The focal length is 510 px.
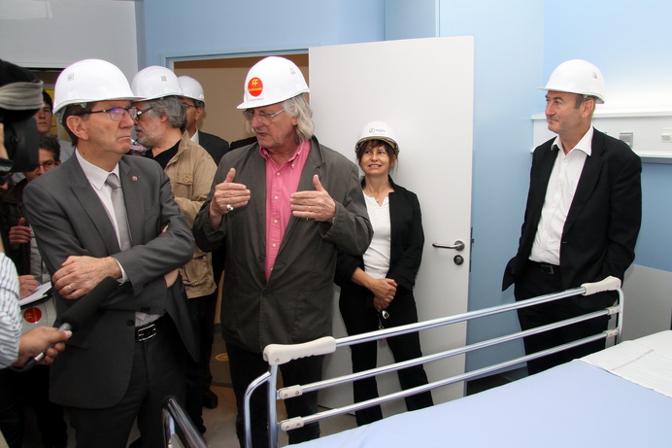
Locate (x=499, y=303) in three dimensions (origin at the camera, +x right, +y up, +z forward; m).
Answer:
(1.11, -0.54, 3.43)

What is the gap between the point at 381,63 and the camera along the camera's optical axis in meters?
3.02

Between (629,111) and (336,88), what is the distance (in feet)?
5.41

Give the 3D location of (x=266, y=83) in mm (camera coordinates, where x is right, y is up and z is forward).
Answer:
(-286, 582, 2130)

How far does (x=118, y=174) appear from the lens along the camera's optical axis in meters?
1.90

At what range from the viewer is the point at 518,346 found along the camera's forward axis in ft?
11.5

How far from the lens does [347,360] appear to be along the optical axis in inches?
126

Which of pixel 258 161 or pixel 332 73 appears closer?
pixel 258 161

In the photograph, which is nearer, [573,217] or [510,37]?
[573,217]

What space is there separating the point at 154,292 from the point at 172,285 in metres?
0.11

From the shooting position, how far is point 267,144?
2.15 metres

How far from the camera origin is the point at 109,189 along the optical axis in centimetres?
187

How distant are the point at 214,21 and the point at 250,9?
31cm

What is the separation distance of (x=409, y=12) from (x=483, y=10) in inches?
18.9

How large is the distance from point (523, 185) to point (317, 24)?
1807 millimetres

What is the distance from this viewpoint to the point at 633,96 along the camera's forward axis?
9.12 ft

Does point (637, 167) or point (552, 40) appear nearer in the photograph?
point (637, 167)

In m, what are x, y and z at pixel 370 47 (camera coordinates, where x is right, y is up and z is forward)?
(0.21, 1.05, 3.03)

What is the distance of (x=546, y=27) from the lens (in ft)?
10.9

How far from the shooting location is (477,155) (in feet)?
10.6

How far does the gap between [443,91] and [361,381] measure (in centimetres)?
171

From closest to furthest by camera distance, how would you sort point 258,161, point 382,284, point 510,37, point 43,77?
1. point 258,161
2. point 382,284
3. point 510,37
4. point 43,77

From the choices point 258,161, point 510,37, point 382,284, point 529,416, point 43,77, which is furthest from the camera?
point 43,77
